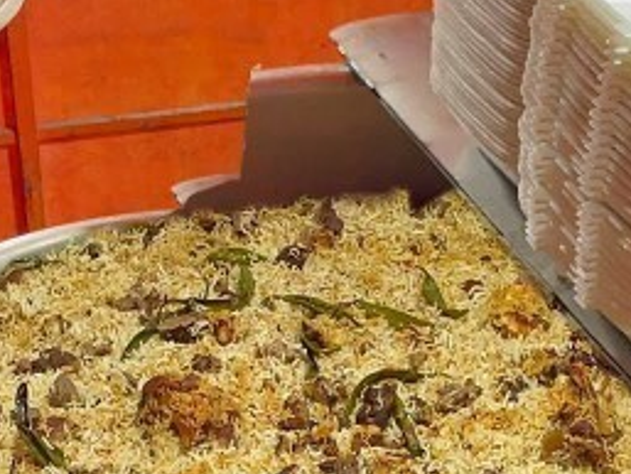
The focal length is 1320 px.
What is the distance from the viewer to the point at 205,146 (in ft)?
18.8

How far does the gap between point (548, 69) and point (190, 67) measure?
339cm

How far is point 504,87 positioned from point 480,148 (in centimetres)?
22

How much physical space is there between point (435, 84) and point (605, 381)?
2.53ft

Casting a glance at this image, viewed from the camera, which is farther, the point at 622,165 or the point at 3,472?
the point at 3,472

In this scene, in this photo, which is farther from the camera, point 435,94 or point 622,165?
point 435,94

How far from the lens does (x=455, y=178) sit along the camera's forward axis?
2.71 m

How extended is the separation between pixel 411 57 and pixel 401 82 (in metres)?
0.12

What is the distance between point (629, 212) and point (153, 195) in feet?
12.8

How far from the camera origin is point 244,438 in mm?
2843

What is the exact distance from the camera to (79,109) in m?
5.42

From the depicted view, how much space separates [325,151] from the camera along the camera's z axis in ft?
11.8

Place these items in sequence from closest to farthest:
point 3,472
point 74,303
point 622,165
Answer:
point 622,165 → point 3,472 → point 74,303

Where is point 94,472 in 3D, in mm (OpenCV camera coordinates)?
(-472, 503, 2775)

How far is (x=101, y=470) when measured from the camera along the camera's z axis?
9.11ft

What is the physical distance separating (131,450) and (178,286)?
0.59m

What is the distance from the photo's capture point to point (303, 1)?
5499 millimetres

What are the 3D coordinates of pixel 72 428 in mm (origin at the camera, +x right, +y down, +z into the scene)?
(-540, 425, 2891)

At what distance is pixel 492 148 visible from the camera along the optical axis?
2.69 metres

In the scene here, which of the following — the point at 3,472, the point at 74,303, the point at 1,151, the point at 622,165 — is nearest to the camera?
the point at 622,165

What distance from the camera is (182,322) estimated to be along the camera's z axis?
3156mm

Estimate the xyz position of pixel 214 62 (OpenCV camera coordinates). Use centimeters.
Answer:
(-42, -73, 555)

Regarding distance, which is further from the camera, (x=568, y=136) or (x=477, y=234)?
(x=477, y=234)
